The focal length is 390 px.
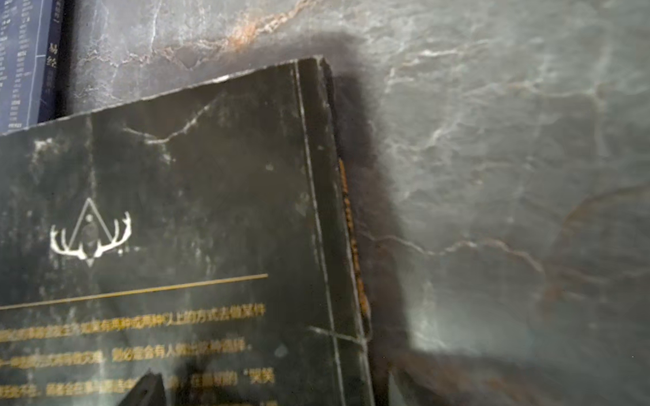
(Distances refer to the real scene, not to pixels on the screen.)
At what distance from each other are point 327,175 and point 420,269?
31 mm

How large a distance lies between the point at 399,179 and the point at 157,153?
6.6 cm

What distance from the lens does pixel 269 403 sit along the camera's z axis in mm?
92

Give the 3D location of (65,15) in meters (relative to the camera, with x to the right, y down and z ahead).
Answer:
(-0.171, -0.115, 0.227)

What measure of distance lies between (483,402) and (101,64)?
22.2 centimetres

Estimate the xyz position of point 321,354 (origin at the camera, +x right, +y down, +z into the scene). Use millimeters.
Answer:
(-1, 32, 92)

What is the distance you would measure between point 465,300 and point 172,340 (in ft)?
0.235

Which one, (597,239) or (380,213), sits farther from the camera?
(380,213)

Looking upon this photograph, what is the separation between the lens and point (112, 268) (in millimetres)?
102

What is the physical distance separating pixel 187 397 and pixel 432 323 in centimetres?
6.2

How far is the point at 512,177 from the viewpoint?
90 mm

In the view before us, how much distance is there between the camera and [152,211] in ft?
0.334

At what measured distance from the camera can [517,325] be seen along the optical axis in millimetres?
90

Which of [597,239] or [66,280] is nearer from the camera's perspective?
[597,239]

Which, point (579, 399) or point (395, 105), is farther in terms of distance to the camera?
point (395, 105)

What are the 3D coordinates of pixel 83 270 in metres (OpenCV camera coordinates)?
(-0.069, 0.018, 0.103)

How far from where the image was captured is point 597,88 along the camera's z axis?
0.082 meters

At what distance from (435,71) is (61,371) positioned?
0.124 metres

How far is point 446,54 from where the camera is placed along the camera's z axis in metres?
0.097

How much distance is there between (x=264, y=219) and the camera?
0.317 ft

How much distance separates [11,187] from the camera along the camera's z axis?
0.359 ft
